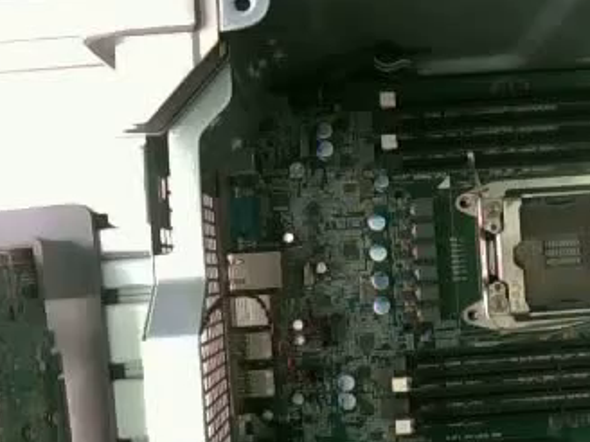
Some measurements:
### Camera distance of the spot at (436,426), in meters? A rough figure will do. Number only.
0.34

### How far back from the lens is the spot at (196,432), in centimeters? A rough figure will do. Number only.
20

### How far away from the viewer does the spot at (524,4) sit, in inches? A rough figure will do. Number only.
11

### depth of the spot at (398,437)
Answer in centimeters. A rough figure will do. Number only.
34

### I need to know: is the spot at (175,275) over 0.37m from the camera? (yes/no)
no

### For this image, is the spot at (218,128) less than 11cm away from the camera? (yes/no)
no

